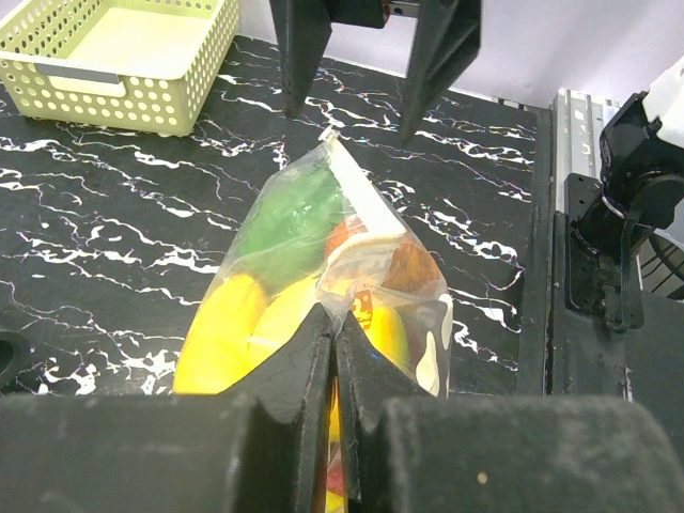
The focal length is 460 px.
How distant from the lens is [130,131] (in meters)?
0.52

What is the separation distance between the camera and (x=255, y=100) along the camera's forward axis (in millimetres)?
581

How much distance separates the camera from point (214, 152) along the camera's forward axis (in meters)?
0.51

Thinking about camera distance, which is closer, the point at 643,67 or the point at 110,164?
the point at 110,164

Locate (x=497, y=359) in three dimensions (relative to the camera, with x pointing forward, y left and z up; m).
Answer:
(0.390, -0.132, -0.087)

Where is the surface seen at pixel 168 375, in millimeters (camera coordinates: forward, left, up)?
(351, 133, -91)

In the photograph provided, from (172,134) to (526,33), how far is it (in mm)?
484

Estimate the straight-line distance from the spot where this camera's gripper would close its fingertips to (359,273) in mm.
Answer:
26

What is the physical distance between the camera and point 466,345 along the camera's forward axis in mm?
396

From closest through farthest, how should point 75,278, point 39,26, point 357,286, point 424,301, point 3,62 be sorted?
point 357,286, point 424,301, point 75,278, point 3,62, point 39,26

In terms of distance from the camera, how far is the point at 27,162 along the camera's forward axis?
474mm

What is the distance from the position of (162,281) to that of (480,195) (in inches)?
13.53

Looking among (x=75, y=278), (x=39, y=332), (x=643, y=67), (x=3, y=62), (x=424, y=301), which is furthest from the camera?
(x=643, y=67)

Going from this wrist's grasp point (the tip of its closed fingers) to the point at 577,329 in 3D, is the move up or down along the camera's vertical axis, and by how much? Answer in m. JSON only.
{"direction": "down", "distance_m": 0.048}

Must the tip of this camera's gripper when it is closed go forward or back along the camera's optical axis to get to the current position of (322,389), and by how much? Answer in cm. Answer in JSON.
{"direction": "back", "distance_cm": 6.1}

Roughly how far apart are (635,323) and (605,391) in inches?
3.15

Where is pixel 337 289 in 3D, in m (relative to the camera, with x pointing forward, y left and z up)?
(0.163, 0.002, -0.012)

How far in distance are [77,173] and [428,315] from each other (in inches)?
16.76

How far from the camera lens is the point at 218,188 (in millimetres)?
480

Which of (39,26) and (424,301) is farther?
(39,26)

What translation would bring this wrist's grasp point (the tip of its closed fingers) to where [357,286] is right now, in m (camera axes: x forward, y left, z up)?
(0.019, -0.009, 0.008)

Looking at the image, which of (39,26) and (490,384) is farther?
(39,26)

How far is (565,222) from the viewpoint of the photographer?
0.50 meters

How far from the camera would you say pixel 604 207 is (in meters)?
0.44

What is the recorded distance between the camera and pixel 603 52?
61.9cm

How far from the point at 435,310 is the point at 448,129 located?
43.2 cm

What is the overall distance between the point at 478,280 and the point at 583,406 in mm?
424
